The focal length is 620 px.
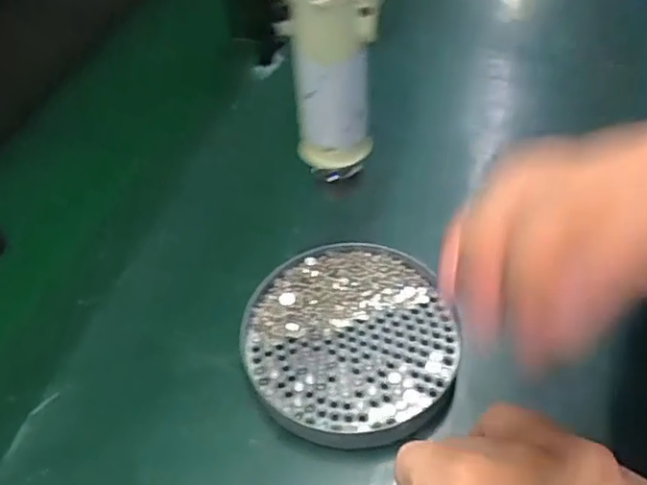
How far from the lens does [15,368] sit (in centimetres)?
33.8

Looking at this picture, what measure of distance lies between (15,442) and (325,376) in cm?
15.9

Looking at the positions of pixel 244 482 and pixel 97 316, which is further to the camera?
pixel 97 316

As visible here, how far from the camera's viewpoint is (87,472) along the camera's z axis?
30.3cm

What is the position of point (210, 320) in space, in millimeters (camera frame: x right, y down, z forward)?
(-67, 46, 365)

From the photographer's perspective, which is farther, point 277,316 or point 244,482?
point 277,316

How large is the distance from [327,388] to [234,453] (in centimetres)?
5.6

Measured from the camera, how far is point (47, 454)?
0.306 metres

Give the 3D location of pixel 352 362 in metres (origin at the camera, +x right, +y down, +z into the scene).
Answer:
(0.015, 0.063, 0.322)

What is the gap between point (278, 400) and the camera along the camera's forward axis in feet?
1.020

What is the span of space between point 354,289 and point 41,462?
18.2 centimetres

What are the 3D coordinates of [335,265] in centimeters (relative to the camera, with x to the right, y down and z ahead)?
(0.7, 1.3, 35.8)

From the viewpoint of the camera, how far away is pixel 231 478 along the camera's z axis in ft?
0.985

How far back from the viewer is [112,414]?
32.1 cm

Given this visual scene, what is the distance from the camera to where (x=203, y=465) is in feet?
1.001

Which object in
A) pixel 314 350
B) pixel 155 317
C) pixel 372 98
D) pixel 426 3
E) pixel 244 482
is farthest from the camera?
pixel 426 3

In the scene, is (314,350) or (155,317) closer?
(314,350)

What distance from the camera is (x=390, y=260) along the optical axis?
35.5cm

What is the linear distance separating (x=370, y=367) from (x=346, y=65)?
0.151 metres

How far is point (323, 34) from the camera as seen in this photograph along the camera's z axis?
0.263 metres

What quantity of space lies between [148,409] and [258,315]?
0.075 metres

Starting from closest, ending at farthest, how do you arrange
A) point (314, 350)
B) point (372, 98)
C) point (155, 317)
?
1. point (314, 350)
2. point (155, 317)
3. point (372, 98)

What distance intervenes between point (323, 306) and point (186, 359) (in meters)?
0.083
